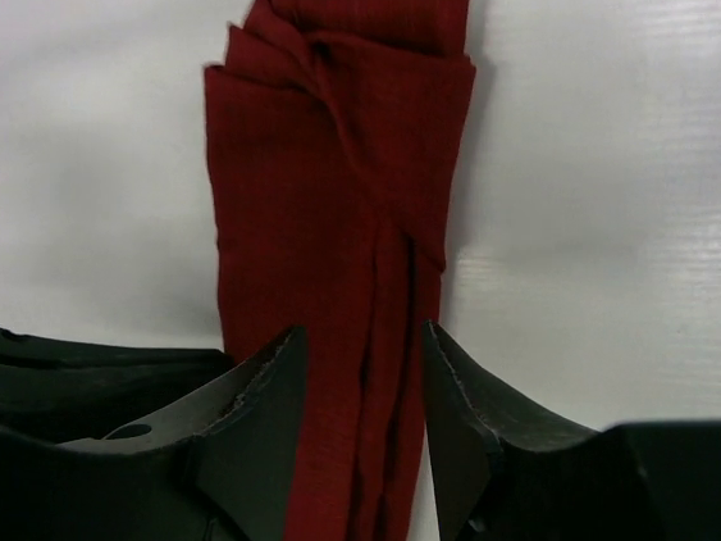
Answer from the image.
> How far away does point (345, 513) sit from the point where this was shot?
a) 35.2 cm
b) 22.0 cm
b
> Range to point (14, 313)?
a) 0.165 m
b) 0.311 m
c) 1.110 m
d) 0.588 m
b
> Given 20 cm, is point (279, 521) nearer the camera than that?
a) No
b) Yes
b
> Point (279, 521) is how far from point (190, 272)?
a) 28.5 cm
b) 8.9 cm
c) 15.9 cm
c
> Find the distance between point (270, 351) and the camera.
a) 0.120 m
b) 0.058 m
a
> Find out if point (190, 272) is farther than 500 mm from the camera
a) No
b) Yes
a
